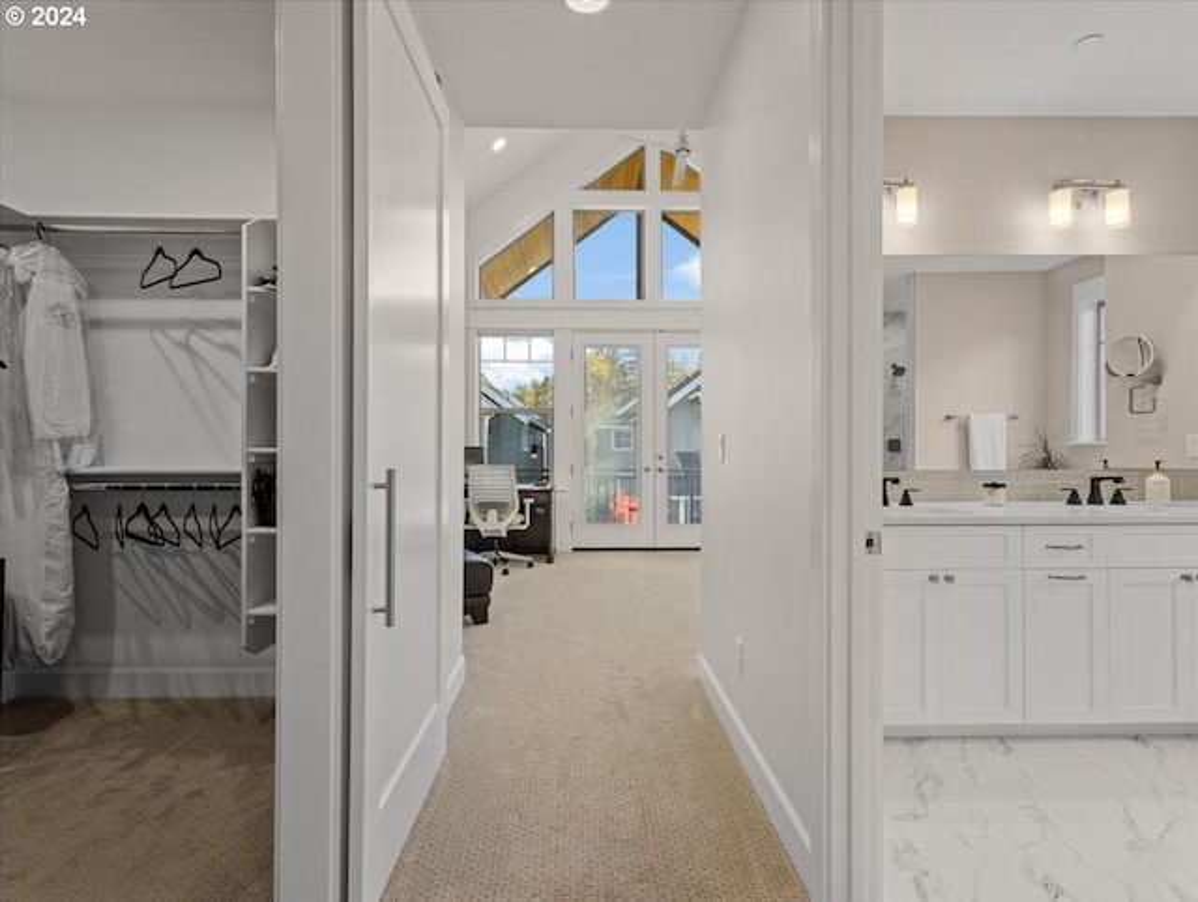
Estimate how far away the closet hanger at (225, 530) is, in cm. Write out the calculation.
Edge pixels: (217, 508), (218, 551)
Actual size: about 18.3 cm
Size in the image = sqrt((218 - 217)^2 + (551 - 508)^2) = 43 px
Focal length: about 750 px
Distance = focal length * actual size / size in the image = 750 * 18.3 / 43 = 319.2 cm
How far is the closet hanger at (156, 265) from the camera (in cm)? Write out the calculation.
Edge pixels: (164, 248), (140, 289)
Actual size: about 19.9 cm
Size in the image = sqrt((164 - 140)^2 + (289 - 248)^2) = 48 px
Distance = focal length * actual size / size in the image = 750 * 19.9 / 48 = 310.9 cm
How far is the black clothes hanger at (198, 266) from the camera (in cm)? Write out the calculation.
Edge pixels: (167, 276), (222, 276)
Actual size: about 23.5 cm
Size in the image = 222 - 167 = 55 px
Distance = focal length * actual size / size in the image = 750 * 23.5 / 55 = 320.5 cm
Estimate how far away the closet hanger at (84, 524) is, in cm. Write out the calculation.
Edge pixels: (79, 506), (97, 550)
Actual size: about 20.0 cm
Size in the image = sqrt((97 - 79)^2 + (550 - 506)^2) = 48 px
Distance = focal length * actual size / size in the image = 750 * 20.0 / 48 = 312.5 cm
